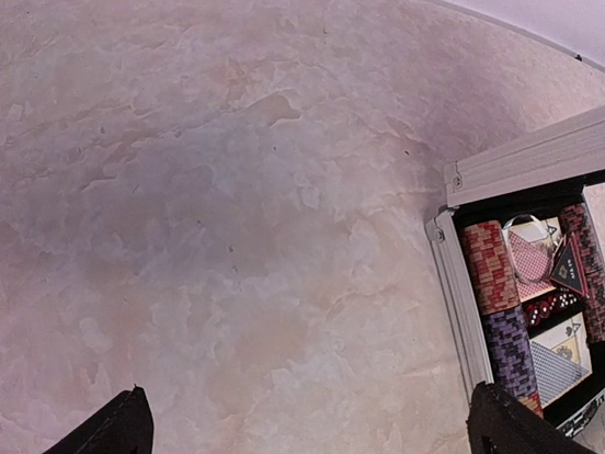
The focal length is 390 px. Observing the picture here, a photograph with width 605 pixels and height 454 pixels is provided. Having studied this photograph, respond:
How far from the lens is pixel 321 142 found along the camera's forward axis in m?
0.302

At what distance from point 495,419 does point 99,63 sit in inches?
13.39

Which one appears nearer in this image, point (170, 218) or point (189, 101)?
point (170, 218)

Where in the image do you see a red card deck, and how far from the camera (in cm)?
[531, 269], 28.7 cm

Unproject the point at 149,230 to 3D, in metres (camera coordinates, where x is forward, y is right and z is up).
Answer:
(0.245, -0.102, -0.003)

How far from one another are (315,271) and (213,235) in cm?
7.4

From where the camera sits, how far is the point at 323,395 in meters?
0.244

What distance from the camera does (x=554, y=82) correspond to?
446mm

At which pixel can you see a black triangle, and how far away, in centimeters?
(572,265), 30.2 centimeters

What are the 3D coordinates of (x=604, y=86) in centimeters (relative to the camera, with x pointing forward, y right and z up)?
(51.6, 54.3, 25.1)

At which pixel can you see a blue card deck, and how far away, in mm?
(557, 366), 273 mm

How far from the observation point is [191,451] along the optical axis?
0.209 m

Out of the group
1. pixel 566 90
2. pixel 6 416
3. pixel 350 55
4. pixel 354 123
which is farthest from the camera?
pixel 566 90

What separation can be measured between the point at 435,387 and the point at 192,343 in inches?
7.11

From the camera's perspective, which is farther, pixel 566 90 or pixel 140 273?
pixel 566 90

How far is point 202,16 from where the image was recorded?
31.0 centimetres

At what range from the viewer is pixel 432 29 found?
15.49 inches

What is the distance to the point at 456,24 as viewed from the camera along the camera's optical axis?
41.2cm

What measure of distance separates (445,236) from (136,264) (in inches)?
8.76

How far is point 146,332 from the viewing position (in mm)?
225
